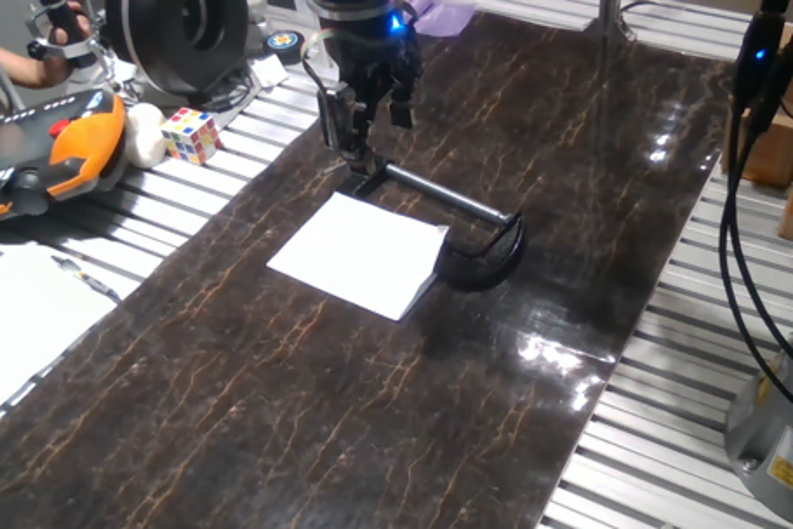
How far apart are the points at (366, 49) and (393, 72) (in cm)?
6.1
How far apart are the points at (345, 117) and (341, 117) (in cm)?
0.5
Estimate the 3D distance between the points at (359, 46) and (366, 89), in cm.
5.0
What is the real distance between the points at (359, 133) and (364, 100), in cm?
3.1
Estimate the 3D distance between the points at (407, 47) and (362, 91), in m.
0.083
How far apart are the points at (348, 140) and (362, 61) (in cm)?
7.2
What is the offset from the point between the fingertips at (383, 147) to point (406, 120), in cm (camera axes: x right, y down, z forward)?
2.1, -3.1, 1.9
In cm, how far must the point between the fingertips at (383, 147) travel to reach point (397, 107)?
4.7
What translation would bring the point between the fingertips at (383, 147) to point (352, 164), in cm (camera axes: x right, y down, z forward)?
-2.5, 2.6, -4.4
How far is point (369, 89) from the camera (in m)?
0.744
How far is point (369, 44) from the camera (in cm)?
70.1
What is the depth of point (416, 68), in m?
0.813
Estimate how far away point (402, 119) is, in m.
0.845
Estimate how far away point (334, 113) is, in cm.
72.1
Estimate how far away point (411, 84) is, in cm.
81.3
